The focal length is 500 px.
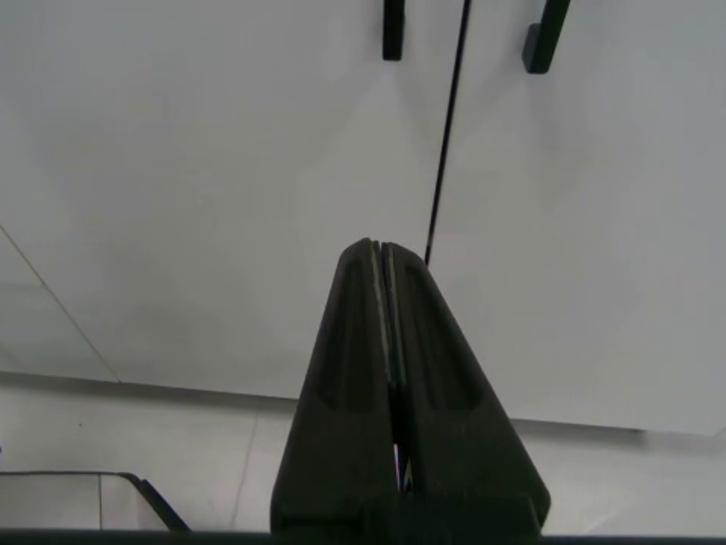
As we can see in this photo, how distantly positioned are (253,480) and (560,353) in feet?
1.483

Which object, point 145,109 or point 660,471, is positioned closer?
point 145,109

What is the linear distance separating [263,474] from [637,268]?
55.0 cm

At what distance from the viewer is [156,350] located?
620 millimetres

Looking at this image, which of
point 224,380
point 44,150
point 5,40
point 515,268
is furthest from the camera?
point 224,380

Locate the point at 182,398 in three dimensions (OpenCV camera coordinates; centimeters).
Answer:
(-28.6, 20.1, 77.0)

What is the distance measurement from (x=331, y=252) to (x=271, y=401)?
1.331ft

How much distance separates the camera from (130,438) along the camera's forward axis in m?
0.729

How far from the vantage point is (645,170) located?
14.30 inches

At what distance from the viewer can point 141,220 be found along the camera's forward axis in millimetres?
423

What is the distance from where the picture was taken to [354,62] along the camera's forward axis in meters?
0.306

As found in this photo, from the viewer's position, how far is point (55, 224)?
1.417 feet

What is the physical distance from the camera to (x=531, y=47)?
0.280m

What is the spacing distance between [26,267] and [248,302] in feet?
0.741

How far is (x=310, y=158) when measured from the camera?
14.41 inches

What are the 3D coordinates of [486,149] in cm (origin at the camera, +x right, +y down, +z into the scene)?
(8.8, -8.7, 35.5)

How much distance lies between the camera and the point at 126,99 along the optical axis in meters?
0.327

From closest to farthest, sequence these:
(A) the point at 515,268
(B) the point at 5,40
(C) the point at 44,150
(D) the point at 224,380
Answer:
1. (B) the point at 5,40
2. (C) the point at 44,150
3. (A) the point at 515,268
4. (D) the point at 224,380

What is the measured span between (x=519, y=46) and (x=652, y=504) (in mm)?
686

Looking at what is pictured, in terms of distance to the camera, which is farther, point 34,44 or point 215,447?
point 215,447

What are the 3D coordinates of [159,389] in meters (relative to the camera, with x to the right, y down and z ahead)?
(-0.326, 0.189, 0.779)

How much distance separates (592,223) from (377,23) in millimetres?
240

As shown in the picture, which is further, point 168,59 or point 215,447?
point 215,447
